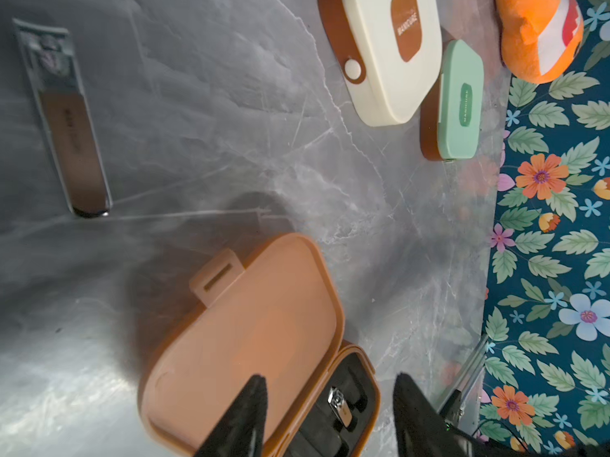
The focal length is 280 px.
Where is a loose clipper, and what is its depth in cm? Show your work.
Pixel: (66, 115)
Edges: (42, 122), (89, 108)
Apparent span = √((89 - 42)² + (122 - 108)²) = 49 px
Physical span ≈ 1.5 cm
Depth = focal length · physical span / apparent span = 280 · 1.5 / 49 = 8.6 cm
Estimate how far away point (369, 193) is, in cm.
23.5
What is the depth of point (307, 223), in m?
0.185
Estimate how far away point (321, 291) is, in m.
0.183
